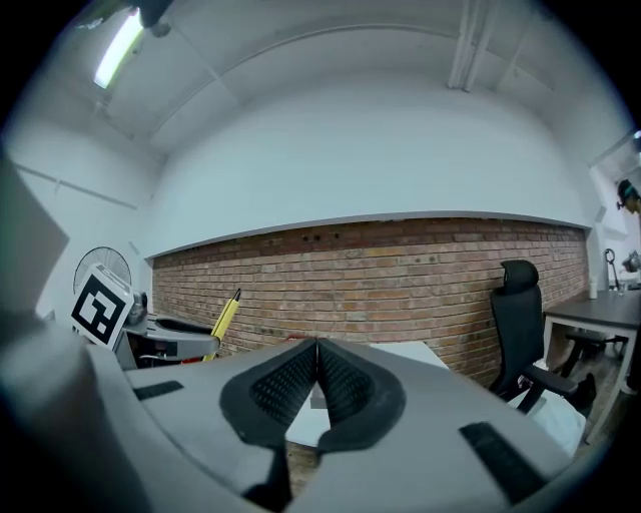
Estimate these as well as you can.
Q: distance the surface at 417,279 and the knife @ 222,321
In inches, please. Number only.
A: 32.5
Q: distance the surface at 252,310 and the surface at 246,139
In inches, please. Number only.
A: 51.2
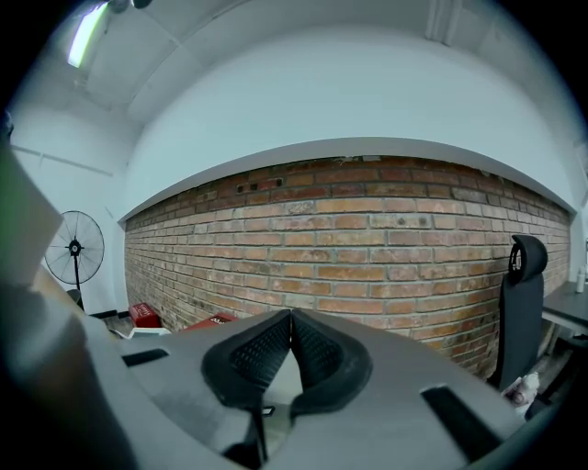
Q: distance the surface at 254,256 and the surface at 169,226
In inches, please. Number only.
A: 28.7
Q: distance the surface at 344,298 and the surface at 232,193
In inches, please. Number only.
A: 24.5
